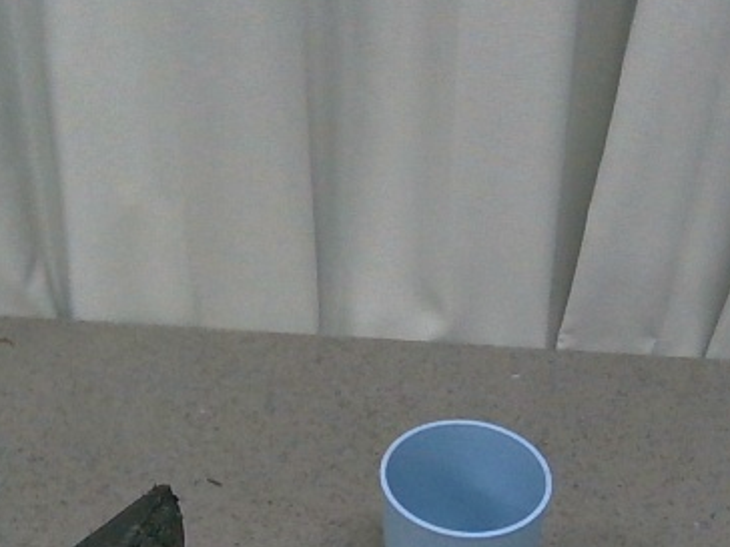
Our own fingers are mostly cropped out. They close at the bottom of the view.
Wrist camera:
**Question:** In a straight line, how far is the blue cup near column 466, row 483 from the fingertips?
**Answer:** Approximately 318 millimetres

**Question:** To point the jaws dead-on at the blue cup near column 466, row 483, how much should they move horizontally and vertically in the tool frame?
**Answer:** Right 7 millimetres and down 191 millimetres

